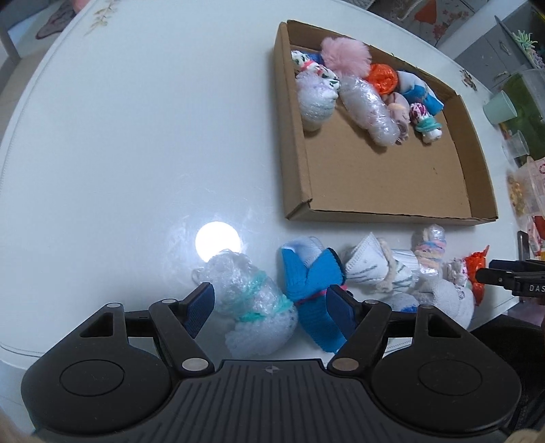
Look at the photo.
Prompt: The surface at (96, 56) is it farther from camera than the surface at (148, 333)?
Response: Yes.

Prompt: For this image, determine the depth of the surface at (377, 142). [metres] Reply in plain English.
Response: Looks like 0.243m.

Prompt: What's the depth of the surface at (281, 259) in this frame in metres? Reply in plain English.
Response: Around 0.209m.

